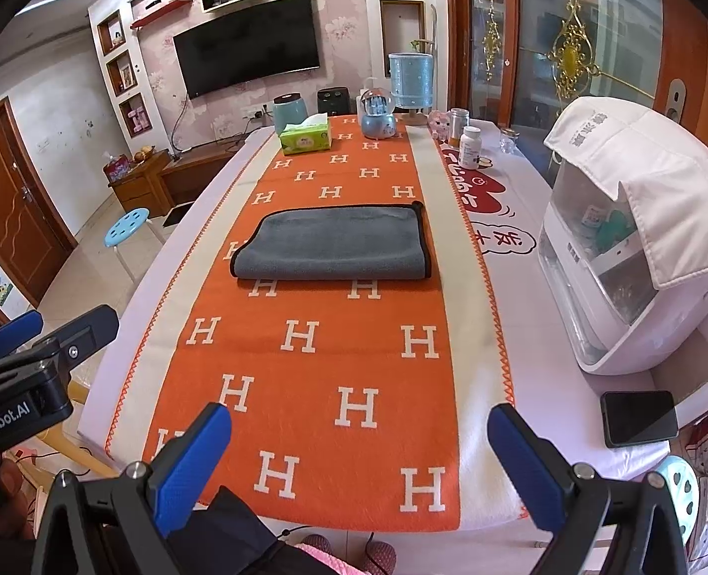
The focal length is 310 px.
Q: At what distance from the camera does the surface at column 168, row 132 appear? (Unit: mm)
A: 2136 mm
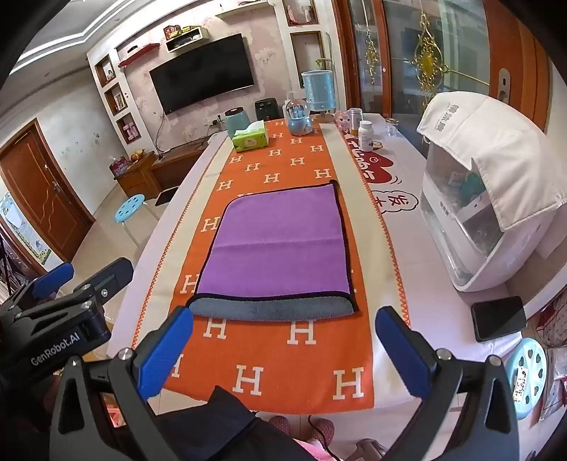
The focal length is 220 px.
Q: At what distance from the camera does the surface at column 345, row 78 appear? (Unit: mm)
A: 1317 mm
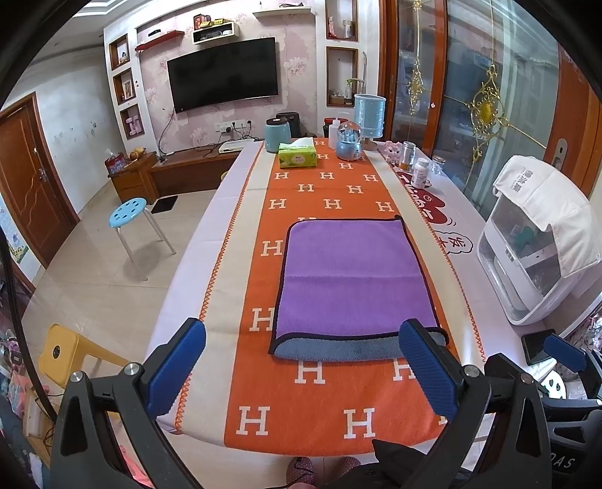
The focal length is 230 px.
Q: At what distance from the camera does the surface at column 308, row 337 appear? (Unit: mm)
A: 337 mm
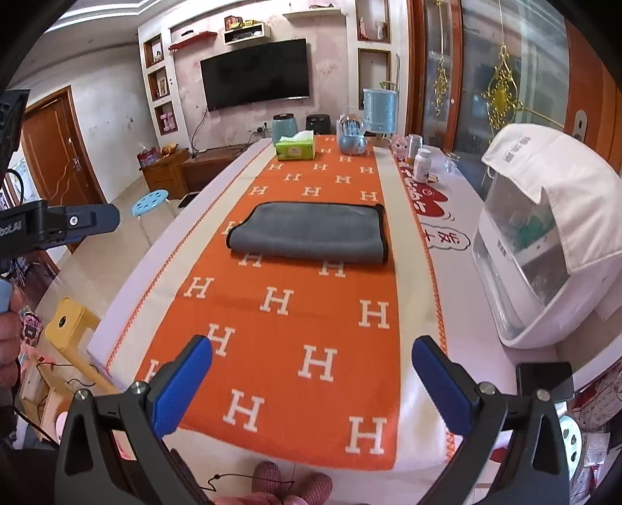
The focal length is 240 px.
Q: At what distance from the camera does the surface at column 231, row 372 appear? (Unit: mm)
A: 281 mm
